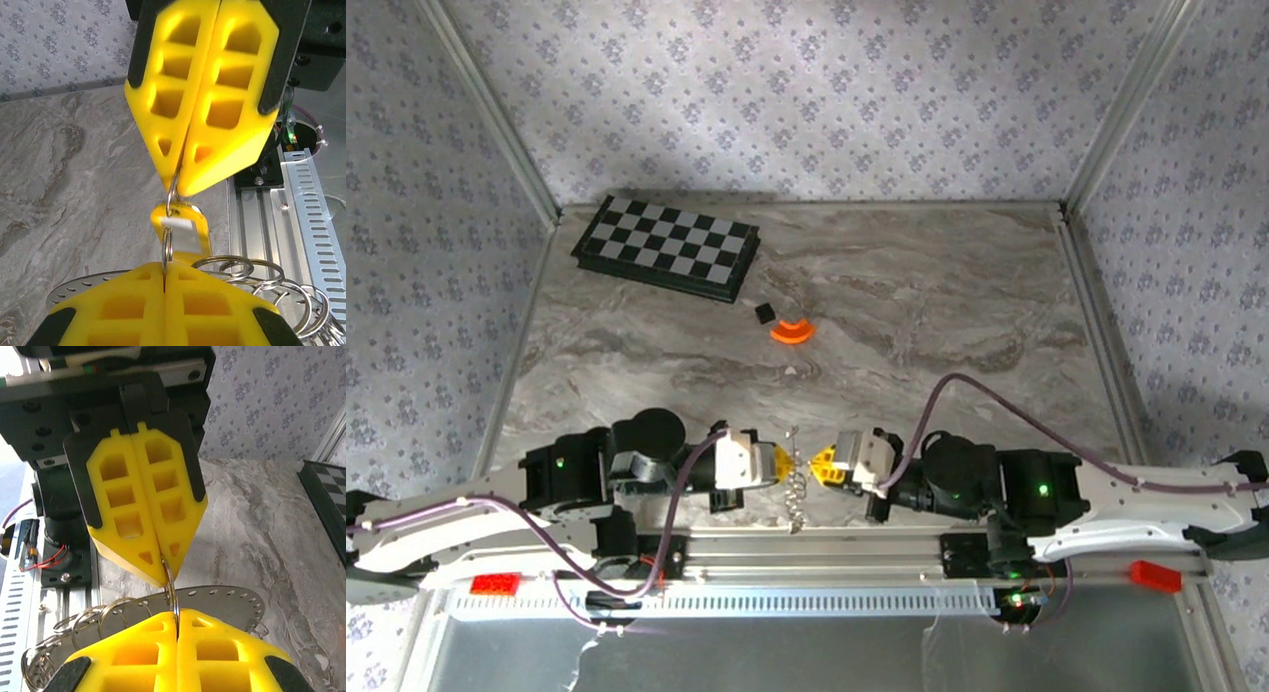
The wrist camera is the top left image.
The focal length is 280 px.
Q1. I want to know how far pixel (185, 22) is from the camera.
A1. 3.7 inches.

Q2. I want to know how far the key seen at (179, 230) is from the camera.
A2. 4.3 inches.

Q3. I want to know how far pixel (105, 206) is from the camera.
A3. 18.0 inches.

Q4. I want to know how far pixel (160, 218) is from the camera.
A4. 4.1 inches.

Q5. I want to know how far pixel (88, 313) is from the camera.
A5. 2.4 inches.

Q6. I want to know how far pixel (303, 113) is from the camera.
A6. 19.8 inches.

